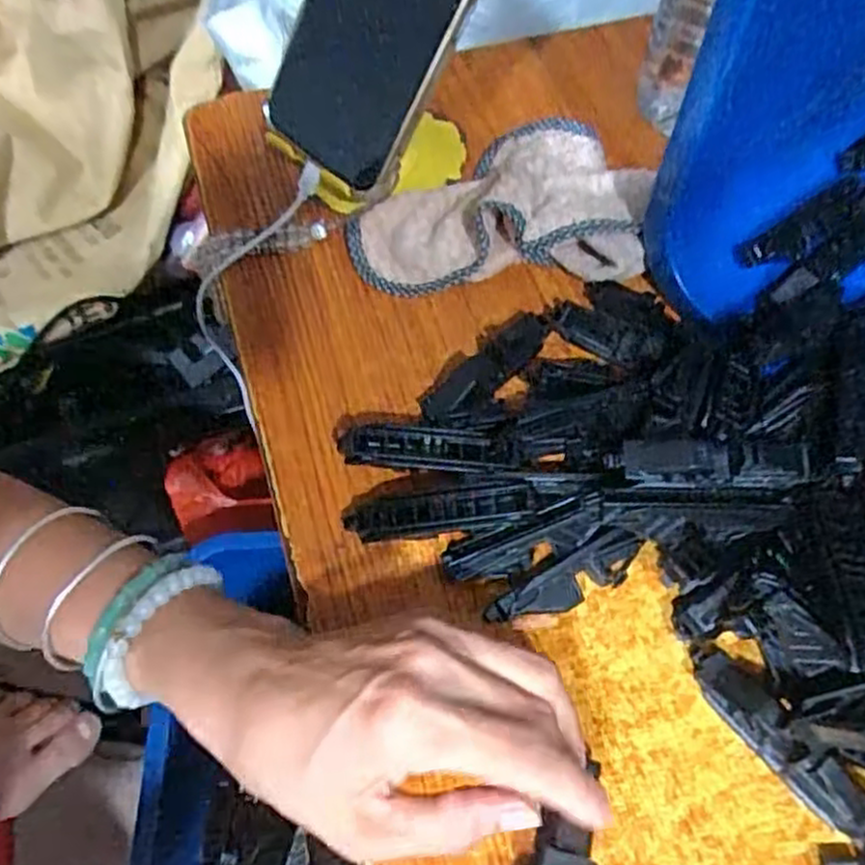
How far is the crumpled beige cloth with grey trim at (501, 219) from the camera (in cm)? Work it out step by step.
Opposite edges: (348, 223), (649, 201)
Actual size ≈ 15.8 cm
Size in the image = √((649 − 348)² + (223 − 201)²) = 302 px
Focal length ≈ 740 px
Depth = focal length × actual size ÷ size in the image = 740 × 15.8 ÷ 302 = 38.7 cm
